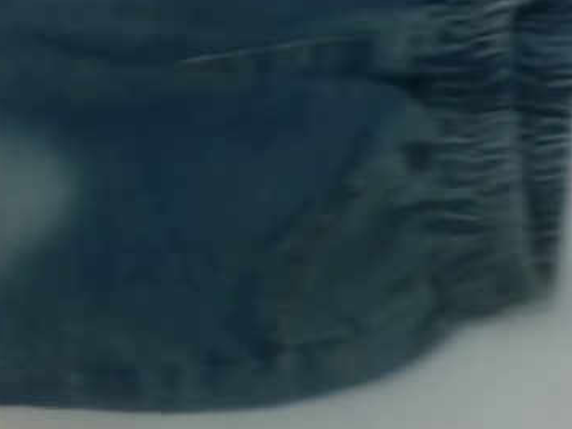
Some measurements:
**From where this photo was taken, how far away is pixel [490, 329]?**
Around 43.9 cm

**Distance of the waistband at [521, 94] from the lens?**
Around 47.7 cm

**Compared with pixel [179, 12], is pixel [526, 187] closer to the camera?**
Yep

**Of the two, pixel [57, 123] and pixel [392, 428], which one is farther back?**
Pixel [57, 123]

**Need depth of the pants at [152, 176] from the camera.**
Around 53.1 cm

